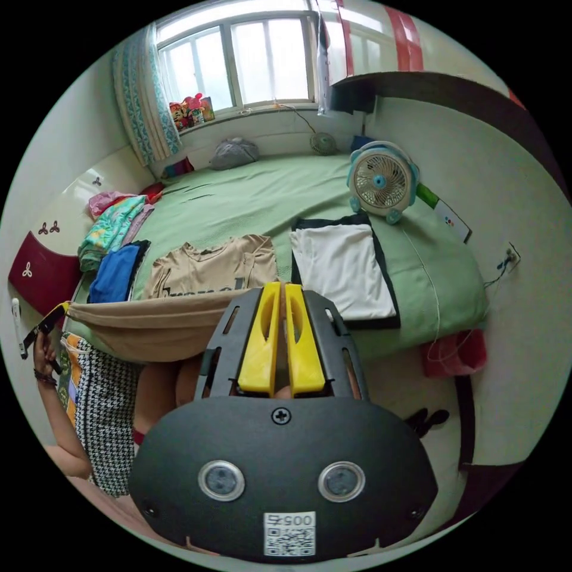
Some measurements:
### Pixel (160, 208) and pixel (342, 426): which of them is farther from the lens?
pixel (160, 208)

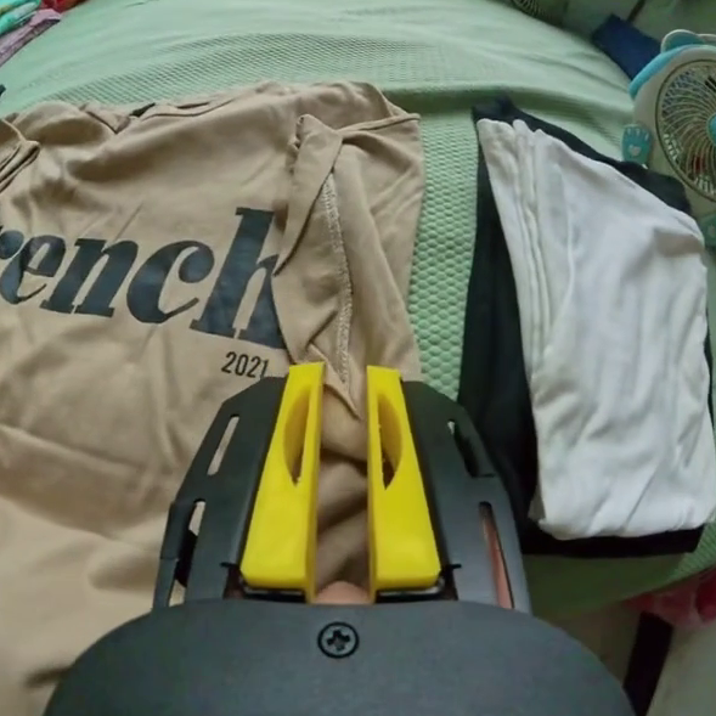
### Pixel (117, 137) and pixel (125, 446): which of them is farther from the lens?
pixel (117, 137)

